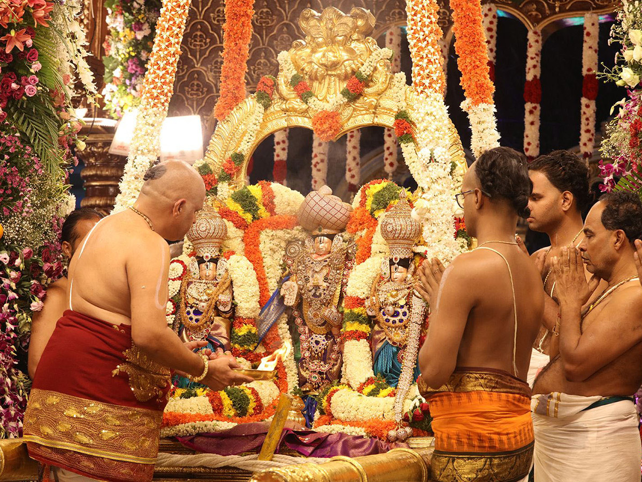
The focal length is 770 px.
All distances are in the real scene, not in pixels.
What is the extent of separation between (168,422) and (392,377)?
159 centimetres

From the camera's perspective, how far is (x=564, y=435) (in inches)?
133

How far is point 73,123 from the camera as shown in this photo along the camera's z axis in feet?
16.2

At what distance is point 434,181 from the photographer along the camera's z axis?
18.5 feet

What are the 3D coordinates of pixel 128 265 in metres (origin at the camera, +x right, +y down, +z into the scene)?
(-0.80, 0.10, 3.21)

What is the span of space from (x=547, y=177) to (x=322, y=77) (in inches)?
118

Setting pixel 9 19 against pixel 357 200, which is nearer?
pixel 9 19

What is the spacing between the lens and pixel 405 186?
39.0 feet

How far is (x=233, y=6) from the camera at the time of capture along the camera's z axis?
6832mm

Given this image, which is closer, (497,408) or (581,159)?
(497,408)

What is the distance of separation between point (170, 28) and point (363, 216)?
93.3 inches

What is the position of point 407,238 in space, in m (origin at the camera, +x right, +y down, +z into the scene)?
(0.62, -0.02, 5.53)

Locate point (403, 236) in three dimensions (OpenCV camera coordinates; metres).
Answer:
(0.59, -0.03, 5.52)

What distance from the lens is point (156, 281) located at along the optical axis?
10.4 ft

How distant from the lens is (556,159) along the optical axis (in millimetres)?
3924

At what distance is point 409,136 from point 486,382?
3.54 metres

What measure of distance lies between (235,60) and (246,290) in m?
2.20

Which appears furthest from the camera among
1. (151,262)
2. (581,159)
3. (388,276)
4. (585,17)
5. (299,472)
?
(585,17)

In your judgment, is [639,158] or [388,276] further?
[388,276]

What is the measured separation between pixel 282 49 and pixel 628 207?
25.0 ft

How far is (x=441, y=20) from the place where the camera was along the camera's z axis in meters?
10.3

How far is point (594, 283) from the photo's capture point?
339 cm

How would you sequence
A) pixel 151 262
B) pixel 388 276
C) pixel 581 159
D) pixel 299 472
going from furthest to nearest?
1. pixel 388 276
2. pixel 581 159
3. pixel 151 262
4. pixel 299 472
